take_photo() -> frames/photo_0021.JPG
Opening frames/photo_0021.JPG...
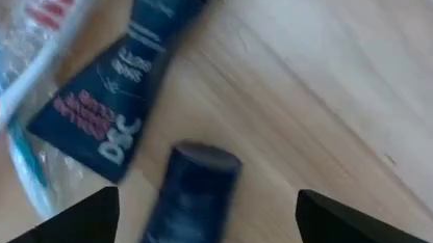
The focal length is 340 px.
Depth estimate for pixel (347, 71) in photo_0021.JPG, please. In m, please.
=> 0.144 m.
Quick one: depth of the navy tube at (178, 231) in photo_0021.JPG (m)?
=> 0.123 m.
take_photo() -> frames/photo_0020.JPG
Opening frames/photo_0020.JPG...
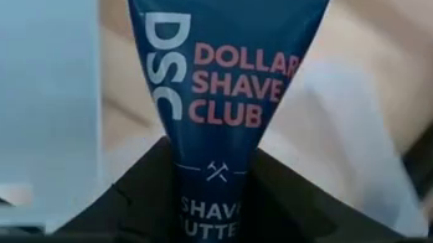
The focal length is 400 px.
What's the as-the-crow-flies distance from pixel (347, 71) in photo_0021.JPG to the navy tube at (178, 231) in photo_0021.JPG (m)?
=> 0.093 m.
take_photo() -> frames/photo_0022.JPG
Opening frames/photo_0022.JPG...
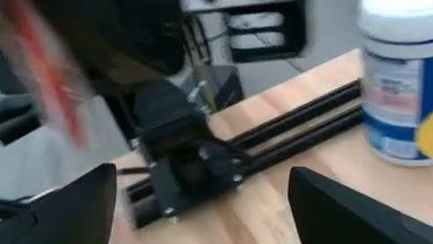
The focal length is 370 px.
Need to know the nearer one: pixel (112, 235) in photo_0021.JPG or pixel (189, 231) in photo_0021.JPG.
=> Pixel (112, 235) in photo_0021.JPG.
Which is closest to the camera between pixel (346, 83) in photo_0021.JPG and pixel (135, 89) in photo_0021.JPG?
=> Pixel (135, 89) in photo_0021.JPG.
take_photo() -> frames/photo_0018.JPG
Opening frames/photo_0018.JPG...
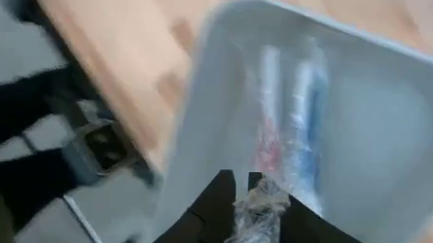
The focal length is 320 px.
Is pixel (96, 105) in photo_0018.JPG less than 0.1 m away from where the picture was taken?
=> Nope.
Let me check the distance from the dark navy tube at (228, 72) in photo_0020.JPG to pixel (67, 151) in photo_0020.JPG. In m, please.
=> 0.201 m.
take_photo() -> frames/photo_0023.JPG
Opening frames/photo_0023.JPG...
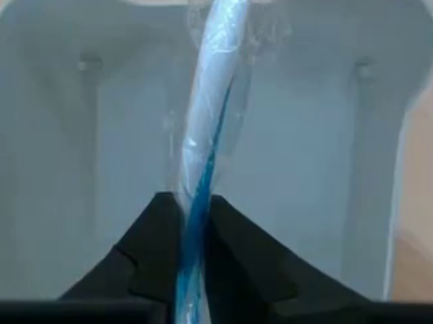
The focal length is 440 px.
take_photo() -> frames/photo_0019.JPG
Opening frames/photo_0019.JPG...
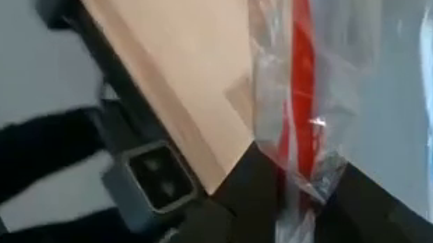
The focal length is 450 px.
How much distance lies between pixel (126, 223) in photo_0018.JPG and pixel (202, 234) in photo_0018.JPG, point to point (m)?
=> 1.476 m.
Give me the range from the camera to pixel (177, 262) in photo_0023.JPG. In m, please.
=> 0.072 m.
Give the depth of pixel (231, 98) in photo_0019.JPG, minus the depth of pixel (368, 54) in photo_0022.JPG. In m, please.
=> -0.138 m.
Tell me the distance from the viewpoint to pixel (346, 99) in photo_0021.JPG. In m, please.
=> 0.144 m.
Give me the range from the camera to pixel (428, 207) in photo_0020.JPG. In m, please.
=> 0.302 m.
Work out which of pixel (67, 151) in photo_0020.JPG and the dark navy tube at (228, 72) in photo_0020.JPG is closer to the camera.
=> The dark navy tube at (228, 72) in photo_0020.JPG.
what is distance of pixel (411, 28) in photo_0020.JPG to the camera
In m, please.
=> 0.272 m.
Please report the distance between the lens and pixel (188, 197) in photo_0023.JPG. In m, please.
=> 0.098 m.
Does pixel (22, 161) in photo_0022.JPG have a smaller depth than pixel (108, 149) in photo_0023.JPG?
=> Nope.
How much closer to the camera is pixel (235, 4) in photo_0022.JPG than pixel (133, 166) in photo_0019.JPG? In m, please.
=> 0.133 m.
